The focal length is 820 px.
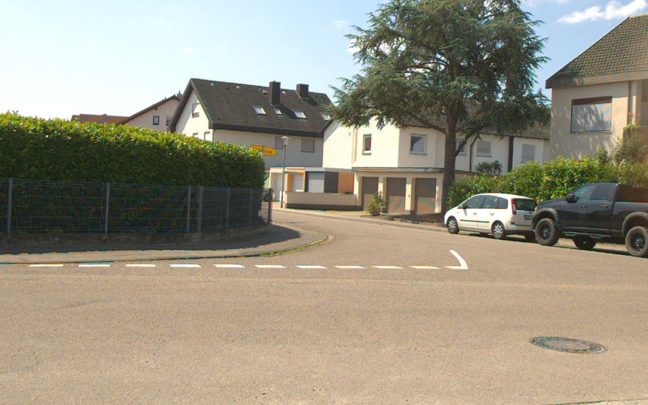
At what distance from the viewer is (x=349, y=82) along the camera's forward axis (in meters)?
40.7

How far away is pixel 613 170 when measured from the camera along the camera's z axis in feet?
95.0

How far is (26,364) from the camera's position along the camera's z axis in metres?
6.25

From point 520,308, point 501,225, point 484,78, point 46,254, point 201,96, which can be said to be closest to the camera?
point 520,308

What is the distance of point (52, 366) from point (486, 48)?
3302 centimetres

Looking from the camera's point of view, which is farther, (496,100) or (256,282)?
(496,100)

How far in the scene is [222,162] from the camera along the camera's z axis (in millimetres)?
21465

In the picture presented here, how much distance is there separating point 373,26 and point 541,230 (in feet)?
60.9

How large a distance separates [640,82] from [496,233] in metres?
11.3

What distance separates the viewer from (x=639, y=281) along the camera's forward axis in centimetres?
1453

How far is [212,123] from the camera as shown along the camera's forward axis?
74305 mm

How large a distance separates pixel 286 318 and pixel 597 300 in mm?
4699

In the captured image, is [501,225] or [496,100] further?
[496,100]

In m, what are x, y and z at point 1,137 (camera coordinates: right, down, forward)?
(-6.33, -1.22, 16.20)

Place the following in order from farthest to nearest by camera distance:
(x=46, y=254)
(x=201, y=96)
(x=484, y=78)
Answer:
(x=201, y=96) > (x=484, y=78) > (x=46, y=254)

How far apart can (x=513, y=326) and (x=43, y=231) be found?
11962mm

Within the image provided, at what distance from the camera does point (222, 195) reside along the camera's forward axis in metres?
21.8

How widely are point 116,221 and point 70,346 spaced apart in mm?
11696

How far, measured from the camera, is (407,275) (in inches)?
526

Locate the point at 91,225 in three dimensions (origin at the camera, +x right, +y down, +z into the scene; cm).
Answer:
(-505, 48, 1796)

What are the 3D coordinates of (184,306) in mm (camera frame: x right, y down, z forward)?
(-1516, 1078, 8980)

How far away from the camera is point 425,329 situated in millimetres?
8461

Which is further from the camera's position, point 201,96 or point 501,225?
point 201,96
